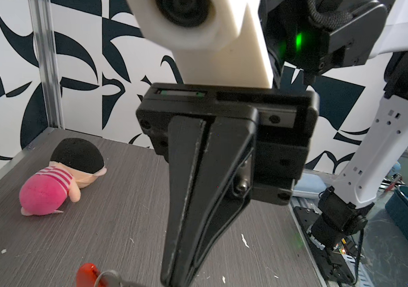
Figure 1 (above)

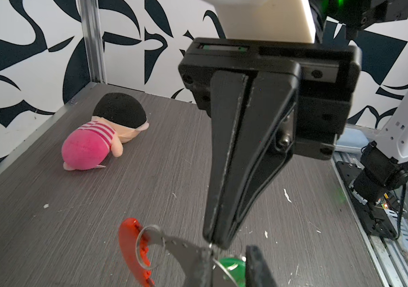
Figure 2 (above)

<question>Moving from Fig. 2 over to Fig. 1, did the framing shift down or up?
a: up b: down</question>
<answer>a</answer>
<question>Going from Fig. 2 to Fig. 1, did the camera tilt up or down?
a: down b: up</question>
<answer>b</answer>
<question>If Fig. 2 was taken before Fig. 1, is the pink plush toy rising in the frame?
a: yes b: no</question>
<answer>b</answer>
